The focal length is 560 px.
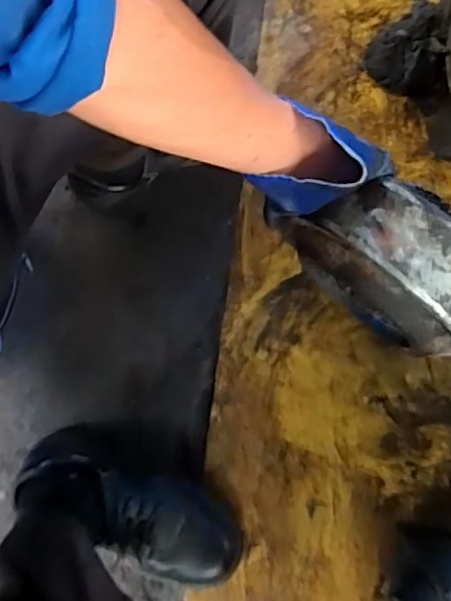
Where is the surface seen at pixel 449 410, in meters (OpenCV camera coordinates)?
(0.285, 0.129, 0.751)

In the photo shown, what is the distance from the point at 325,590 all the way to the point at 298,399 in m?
0.217

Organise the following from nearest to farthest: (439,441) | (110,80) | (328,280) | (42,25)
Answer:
(42,25)
(110,80)
(328,280)
(439,441)

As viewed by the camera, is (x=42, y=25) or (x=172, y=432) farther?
(x=172, y=432)

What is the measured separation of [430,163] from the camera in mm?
760

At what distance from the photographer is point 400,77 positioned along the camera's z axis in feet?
2.426

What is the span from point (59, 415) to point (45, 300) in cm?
15.0

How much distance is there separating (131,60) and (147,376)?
525mm

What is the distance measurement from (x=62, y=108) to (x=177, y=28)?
0.266 ft

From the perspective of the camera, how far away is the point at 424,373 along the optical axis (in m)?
0.758

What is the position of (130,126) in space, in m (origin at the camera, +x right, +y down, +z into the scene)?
(-0.061, -0.113, 0.342)

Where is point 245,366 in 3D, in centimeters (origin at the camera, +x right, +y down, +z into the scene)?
(2.6, 7.7, 75.7)

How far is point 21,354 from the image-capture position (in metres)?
0.773

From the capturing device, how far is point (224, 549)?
27.89 inches

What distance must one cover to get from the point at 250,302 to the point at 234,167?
0.370m

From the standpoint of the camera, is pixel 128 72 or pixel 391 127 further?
pixel 391 127

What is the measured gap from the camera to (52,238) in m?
0.770

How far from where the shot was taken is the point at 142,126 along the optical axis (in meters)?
0.343

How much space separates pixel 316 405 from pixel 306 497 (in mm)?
114

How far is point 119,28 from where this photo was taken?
0.936ft

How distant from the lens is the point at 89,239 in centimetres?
77.5

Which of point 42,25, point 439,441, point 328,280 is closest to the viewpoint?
point 42,25
